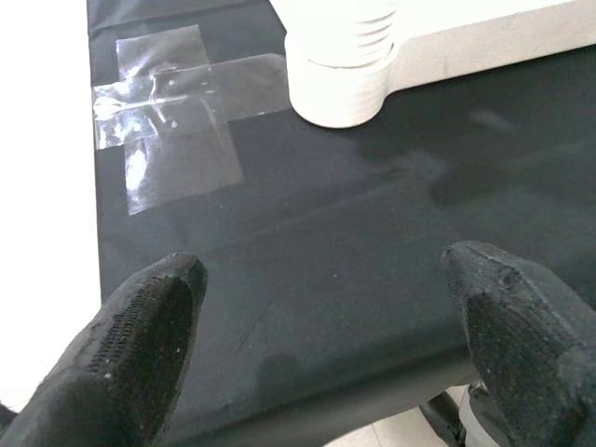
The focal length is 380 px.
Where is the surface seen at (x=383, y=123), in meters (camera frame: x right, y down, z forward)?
(0.042, -0.052, 0.191)

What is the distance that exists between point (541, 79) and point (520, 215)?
0.093 meters

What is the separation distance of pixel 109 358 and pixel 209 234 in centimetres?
10.3

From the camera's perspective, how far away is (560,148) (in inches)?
7.29

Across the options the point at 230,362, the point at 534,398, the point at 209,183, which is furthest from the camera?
the point at 209,183

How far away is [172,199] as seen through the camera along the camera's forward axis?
0.559 ft

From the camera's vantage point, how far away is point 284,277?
0.501ft

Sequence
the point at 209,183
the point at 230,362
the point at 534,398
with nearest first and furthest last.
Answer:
the point at 534,398
the point at 230,362
the point at 209,183

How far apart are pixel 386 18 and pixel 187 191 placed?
0.114m

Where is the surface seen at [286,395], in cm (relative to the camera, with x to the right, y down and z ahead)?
(-0.5, 6.0, 13.5)

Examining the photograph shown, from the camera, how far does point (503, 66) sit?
21.3 cm

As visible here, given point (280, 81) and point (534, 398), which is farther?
point (280, 81)

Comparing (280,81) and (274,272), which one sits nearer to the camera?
(274,272)

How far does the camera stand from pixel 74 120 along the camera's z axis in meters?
0.194

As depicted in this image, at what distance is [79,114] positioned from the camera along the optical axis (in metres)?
0.196

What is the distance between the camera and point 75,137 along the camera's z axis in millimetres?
188

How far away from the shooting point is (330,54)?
16.6cm

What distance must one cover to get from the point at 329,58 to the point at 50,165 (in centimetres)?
13.9

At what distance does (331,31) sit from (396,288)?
109 mm

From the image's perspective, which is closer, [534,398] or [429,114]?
[534,398]

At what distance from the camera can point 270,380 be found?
0.443 ft

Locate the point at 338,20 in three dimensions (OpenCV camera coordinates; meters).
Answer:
(0.016, -0.084, 0.154)

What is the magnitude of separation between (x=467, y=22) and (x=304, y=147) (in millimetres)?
100
